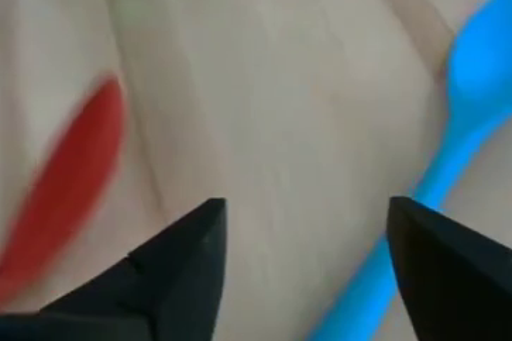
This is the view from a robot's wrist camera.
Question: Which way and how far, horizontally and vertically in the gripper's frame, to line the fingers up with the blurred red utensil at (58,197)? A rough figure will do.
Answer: left 10cm / down 3cm

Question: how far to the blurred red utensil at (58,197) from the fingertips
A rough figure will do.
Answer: 13cm

